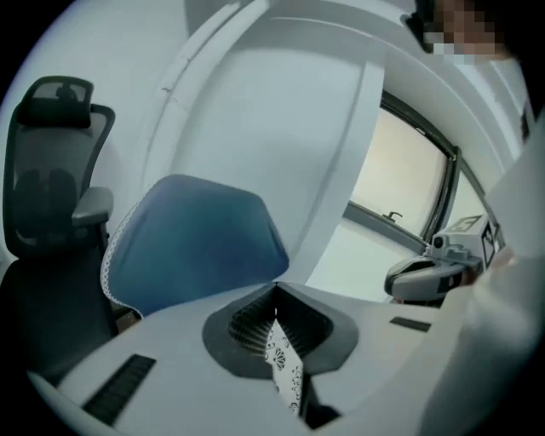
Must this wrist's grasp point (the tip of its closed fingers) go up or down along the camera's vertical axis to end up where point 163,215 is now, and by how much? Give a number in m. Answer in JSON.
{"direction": "up", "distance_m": 0.058}

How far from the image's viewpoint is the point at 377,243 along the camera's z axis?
0.734 meters

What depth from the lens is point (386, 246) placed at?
2.372 feet

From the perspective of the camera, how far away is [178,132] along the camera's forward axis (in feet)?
1.078

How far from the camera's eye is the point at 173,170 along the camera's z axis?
0.576m

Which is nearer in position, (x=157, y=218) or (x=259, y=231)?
(x=157, y=218)

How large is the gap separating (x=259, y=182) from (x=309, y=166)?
203 mm

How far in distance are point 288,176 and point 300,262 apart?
346 mm

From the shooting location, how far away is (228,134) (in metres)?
0.487

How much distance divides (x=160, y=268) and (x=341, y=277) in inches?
40.24

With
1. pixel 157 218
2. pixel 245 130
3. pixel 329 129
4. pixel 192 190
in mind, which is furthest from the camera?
pixel 245 130

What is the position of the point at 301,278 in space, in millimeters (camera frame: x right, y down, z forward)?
(119, 257, 515)

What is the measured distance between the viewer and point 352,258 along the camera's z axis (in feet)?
2.593

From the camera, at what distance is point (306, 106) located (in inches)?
15.89

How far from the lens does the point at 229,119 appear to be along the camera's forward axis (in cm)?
47.3

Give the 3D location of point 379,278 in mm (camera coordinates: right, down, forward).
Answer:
(819, 463, 771)

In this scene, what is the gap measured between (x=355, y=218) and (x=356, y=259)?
1.032 feet

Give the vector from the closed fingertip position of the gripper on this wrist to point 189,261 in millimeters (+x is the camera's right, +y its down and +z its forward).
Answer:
(-180, 35, 121)

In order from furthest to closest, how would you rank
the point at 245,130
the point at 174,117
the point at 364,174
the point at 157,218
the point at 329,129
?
1. the point at 364,174
2. the point at 245,130
3. the point at 329,129
4. the point at 174,117
5. the point at 157,218

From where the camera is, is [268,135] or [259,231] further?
[268,135]

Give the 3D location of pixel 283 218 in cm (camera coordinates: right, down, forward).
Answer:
(4.3, 0.1, 50.4)

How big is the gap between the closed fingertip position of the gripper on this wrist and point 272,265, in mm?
284

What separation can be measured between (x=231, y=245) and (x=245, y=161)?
0.358 meters

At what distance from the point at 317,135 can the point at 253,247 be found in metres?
0.455

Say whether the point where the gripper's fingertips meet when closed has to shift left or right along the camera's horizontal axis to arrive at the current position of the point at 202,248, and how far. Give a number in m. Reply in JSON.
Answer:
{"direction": "left", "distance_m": 0.160}

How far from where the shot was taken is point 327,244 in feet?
1.536
